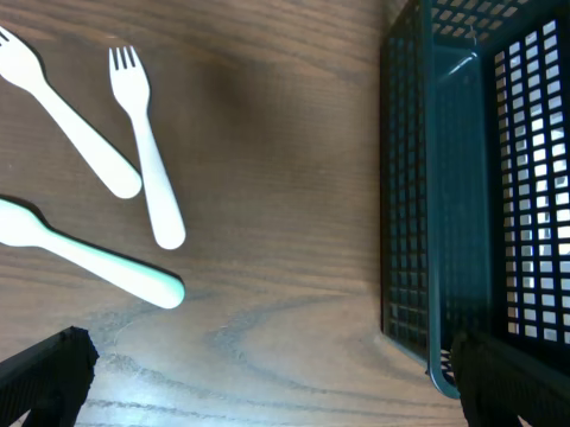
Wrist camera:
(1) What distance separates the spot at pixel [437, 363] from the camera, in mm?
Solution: Around 225 mm.
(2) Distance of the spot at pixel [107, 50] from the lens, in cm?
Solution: Roughly 28.5 cm from the viewpoint.
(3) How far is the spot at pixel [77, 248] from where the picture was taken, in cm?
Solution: About 25.9 cm from the camera.
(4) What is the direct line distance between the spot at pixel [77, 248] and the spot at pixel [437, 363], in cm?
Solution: Just about 24.2 cm.
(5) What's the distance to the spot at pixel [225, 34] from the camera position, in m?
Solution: Around 0.310 m.
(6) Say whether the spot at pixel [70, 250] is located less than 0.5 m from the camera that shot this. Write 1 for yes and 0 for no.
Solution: 1
